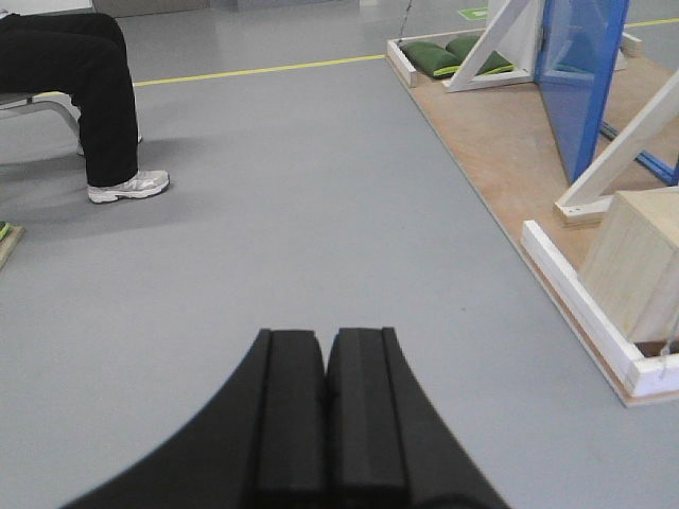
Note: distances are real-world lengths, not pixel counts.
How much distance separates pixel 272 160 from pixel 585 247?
3.905 ft

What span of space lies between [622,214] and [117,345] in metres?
1.23

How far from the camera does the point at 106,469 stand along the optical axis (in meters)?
1.07

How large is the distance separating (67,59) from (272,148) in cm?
81.4

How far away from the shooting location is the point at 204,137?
2.36 metres

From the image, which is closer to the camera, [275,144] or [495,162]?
[495,162]

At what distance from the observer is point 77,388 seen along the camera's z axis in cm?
125.1

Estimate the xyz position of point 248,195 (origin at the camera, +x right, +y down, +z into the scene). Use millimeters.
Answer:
(-283, -128, 1918)

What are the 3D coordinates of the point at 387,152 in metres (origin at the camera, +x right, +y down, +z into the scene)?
(0.246, -0.315, 2.102)

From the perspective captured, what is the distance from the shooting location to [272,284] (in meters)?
1.50

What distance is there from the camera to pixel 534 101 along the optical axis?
2324mm

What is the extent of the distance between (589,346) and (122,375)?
43.20 inches

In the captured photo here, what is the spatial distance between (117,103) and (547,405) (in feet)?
5.19

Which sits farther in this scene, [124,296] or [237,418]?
[124,296]

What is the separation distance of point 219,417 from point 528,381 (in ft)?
3.89

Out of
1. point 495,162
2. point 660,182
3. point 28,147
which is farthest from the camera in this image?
point 28,147

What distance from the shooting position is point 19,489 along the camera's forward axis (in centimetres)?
104.8

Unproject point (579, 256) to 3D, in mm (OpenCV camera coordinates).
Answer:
(700, 70, 1459)

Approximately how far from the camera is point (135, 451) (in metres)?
1.10

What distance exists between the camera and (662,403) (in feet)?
3.57

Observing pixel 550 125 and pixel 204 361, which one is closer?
pixel 204 361

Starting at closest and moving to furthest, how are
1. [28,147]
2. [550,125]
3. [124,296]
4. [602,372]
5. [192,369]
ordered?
[602,372]
[192,369]
[124,296]
[550,125]
[28,147]

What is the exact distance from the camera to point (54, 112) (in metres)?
2.75
